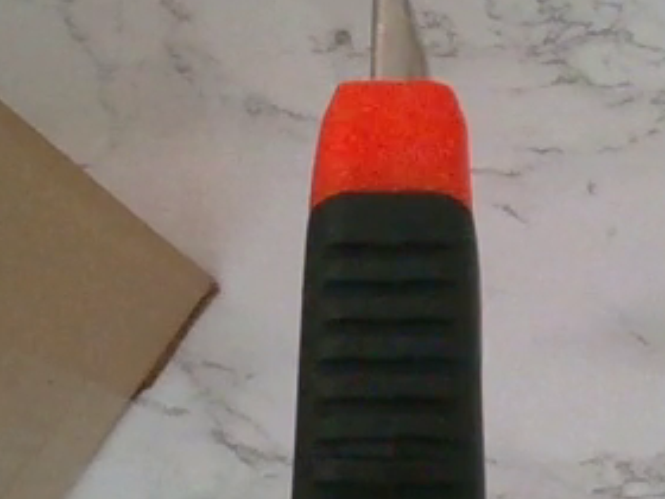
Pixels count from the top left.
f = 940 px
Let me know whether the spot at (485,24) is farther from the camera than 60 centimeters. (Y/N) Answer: N
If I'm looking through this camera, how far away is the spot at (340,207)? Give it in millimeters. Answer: Looks like 74 millimeters.
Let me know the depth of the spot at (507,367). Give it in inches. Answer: It's about 10.2 inches away.
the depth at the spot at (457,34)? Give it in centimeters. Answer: That's 29.2 centimeters.
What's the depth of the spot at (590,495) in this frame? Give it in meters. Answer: The depth is 0.245 meters.
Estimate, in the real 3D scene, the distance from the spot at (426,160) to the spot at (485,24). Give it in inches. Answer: It's about 9.0 inches.
